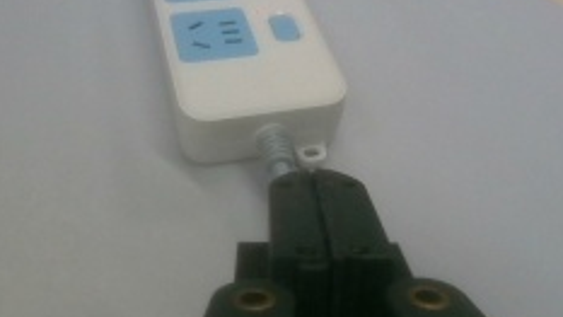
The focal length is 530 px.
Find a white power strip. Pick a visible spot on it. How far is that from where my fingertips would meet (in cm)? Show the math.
Where the fingertips would meet: pixel (306, 209), depth ≈ 11.2 cm
White power strip: pixel (257, 76), depth ≈ 21.8 cm
Ahead = object depth - fingertip depth = 21.8 - 11.2 = 10.6 cm
Right of the fingertips ≈ -1.2 cm
Down from the fingertips ≈ -4.9 cm
Total distance = √(ahead² + right² + down²) = √(10.6² + (-1.2)² + (-4.9)²) = 11.7 cm
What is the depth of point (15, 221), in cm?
20.2
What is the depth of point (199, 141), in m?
0.212
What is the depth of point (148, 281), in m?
0.192
